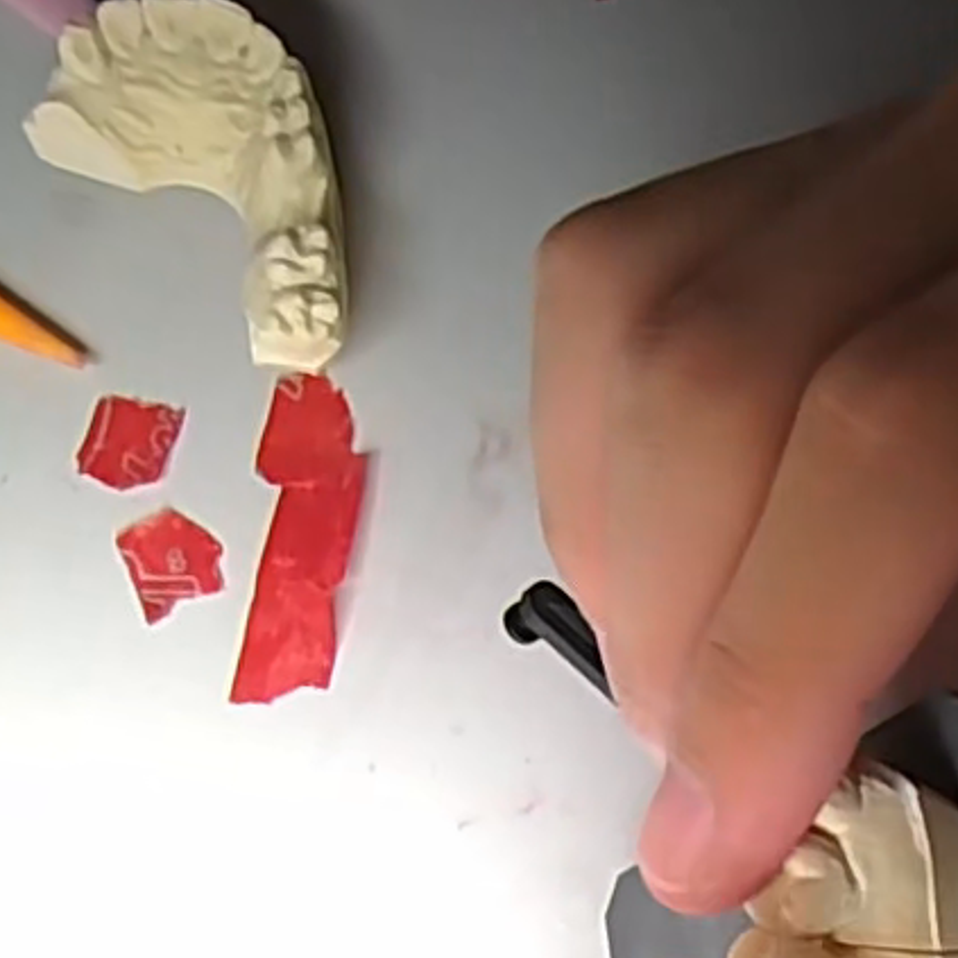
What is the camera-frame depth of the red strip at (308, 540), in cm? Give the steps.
Edges: (323, 376), (286, 698)
Actual span across the view: about 5.4 cm
Span in pixels = sqrt((323 - 286)^2 + (698 - 376)^2) = 324 px
Focal length: about 1250 px
Depth = focal length * actual span / span in pixels = 1250 * 5.4 / 324 = 20.8 cm
